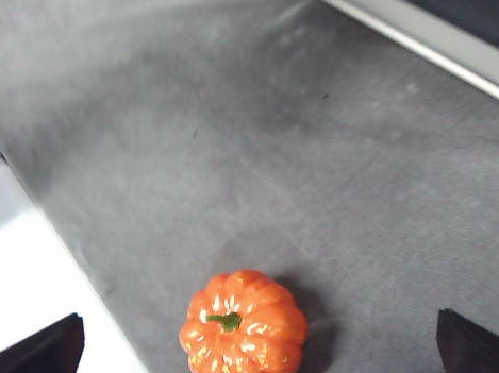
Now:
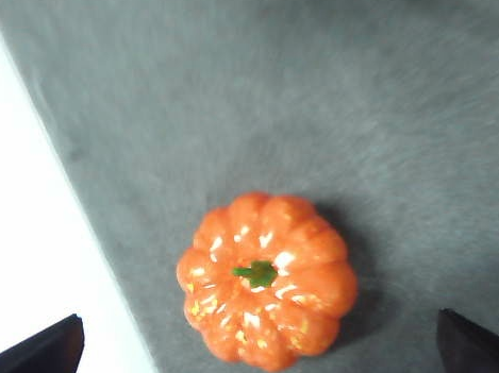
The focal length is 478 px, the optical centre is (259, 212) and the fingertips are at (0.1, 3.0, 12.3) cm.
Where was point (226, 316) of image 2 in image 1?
[214, 357]
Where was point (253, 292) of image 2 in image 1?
[228, 335]
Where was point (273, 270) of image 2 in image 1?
[237, 315]
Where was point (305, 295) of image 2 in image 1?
[261, 327]
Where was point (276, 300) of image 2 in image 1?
[243, 336]
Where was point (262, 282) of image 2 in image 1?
[231, 325]
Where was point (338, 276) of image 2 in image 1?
[282, 310]
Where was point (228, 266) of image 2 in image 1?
[209, 322]
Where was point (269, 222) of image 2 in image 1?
[230, 287]
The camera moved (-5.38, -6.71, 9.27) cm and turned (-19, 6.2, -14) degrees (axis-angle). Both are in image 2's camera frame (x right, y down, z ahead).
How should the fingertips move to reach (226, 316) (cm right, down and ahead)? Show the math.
In image 1: (214, 357)
Lens distortion: small
Without the rotation = (214, 357) rotated by (19, -6.2, 14) degrees = (150, 176)
Shift in y = 176 - 316 = -140 px
Pixels from centre = 176 - 212 = -36 px
Depth = (focal length · move down - pixels from centre · move ahead) / shift = (478 · (-6.71) - (-36) · 9.27) / (-140) = (-3207.38 - (-333.72)) / (-140) = -2873.66 / (-140) = 20.5 cm
Right of the camera = (x - centre x) · depth / focal length = (226 - 259) · 20.5 / 478 = -1.4 cm
Down from the camera = (y - centre y) · depth / focal length = (316 - 212) · 20.5 / 478 = 4.5 cm
Offset = (right, down, depth) - fingertips = (-1.4, 4.5, 20.5) - (0.1, 3.0, 12.3) = (-1.5, 1.5, 8.2) cm
Would closing now pinch that exact spot? no
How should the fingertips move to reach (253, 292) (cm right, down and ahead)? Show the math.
In image 1: (228, 335)
Lens distortion: small
Without the rotation = (228, 335) rotated by (19, -6.2, 14) degrees = (168, 158)
Shift in y = 158 - 292 = -134 px
Pixels from centre = 158 - 212 = -54 px
Depth = (focal length · move down - pixels from centre · move ahead) / shift = (478 · (-6.71) - (-54) · 9.27) / (-134) = (-3207.38 - (-500.58)) / (-134) = -2706.8 / (-134) = 20.2 cm
Right of the camera = (x - centre x) · depth / focal length = (253 - 259) · 20.2 / 478 = -0.3 cm
Down from the camera = (y - centre y) · depth / focal length = (292 - 212) · 20.2 / 478 = 3.4 cm
Offset = (right, down, depth) - fingertips = (-0.3, 3.4, 20.2) - (0.1, 3.0, 12.3) = (-0.4, 0.4, 7.9) cm
Would closing now pinch that exact spot? no
